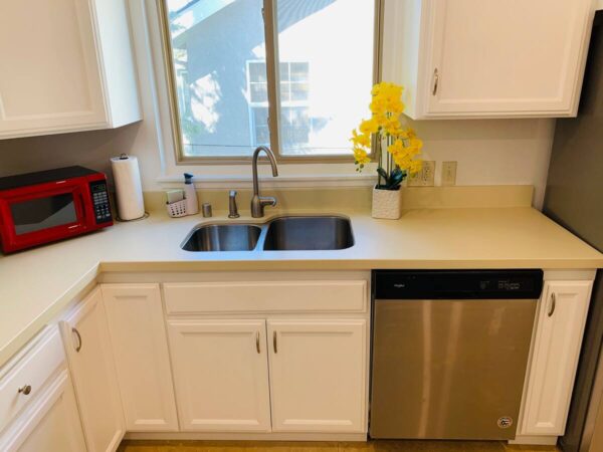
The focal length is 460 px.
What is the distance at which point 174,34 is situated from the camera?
2.07 m

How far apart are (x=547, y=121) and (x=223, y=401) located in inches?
72.3

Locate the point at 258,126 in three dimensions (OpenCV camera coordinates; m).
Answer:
(-0.20, -0.48, 2.19)

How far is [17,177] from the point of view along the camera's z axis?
1.87m

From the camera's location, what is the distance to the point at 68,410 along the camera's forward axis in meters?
1.51

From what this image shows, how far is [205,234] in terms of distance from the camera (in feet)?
6.88

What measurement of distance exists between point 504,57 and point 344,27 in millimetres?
721

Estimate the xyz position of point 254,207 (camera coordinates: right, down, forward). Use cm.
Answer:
(-21, -9, 210)

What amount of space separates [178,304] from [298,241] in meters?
0.68

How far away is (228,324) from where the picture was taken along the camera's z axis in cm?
176

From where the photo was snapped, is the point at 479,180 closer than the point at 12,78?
No

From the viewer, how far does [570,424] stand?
185cm

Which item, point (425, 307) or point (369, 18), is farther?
point (369, 18)

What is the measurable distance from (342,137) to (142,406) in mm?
1482

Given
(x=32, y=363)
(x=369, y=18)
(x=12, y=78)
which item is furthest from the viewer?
(x=369, y=18)

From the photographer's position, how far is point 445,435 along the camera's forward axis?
1.91m

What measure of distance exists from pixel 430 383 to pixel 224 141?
55.6 inches

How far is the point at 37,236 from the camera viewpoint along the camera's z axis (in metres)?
1.77

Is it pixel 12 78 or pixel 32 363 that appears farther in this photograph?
pixel 12 78

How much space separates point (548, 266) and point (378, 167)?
33.4 inches

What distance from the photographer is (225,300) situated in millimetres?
1727

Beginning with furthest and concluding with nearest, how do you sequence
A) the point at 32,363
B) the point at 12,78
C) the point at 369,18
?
the point at 369,18 > the point at 12,78 > the point at 32,363

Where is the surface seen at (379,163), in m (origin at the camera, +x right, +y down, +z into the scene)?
(0.36, -0.29, 2.15)
